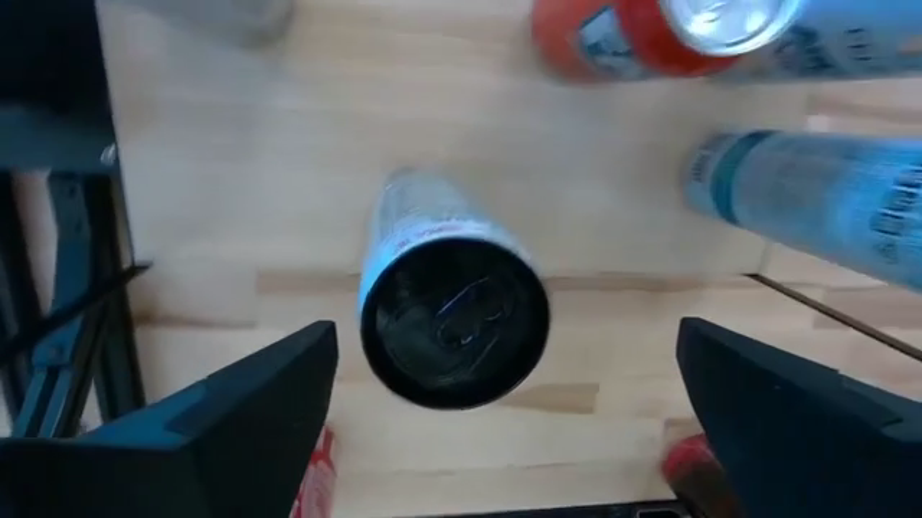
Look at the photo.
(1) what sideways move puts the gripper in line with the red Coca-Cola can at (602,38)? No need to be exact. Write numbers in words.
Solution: Right: forty-three millimetres.
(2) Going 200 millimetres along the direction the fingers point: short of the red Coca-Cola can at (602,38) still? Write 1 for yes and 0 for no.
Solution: 0
